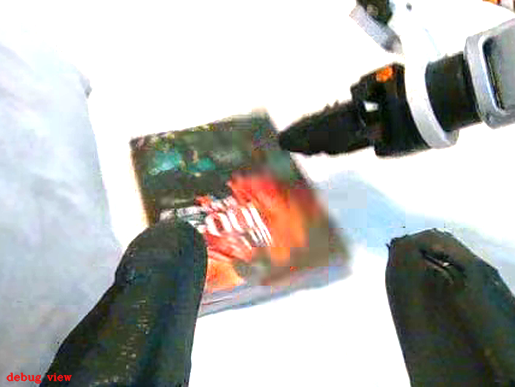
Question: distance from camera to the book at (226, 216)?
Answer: 41.3 cm.

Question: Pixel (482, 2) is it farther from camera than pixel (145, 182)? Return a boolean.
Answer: True

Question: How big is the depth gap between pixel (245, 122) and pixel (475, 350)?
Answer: 44.4 cm.

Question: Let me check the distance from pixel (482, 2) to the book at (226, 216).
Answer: 57.2 cm.

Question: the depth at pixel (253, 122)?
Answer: 51.2 cm.

